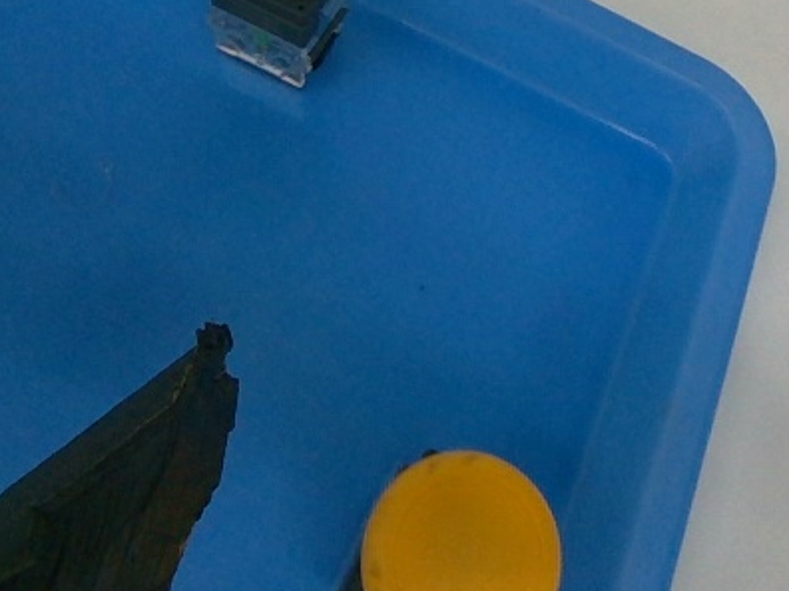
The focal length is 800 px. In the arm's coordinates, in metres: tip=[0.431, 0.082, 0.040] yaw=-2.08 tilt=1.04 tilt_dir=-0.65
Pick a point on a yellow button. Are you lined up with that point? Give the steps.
Yellow button: at (459, 554)
Spot straight below the gripper: (463, 465)
Gap right in the picture ≈ 0.000 m
Gap up in the picture ≈ -0.016 m
Picture right, in the arm's axes = (cos(yaw), sin(yaw)) = (cos(-2.08), sin(-2.08)) = (-0.487, -0.873)
Picture up, in the arm's axes = (-sin(yaw), cos(yaw)) = (0.873, -0.487)
Move = gap right × picture right + gap up × picture up = 0.000 × (-0.487, -0.873) + (-0.016) × (0.873, -0.487) = (-0.014, 0.008) m
Goal = tip + move = (0.431, 0.082) + (-0.014, 0.008) = (0.417, 0.090) m
Distance to move = √((-0.014)² + 0.008²) = 0.016 m
Lined up (within 0.02 m)? 0.016 < 0.02, so yes
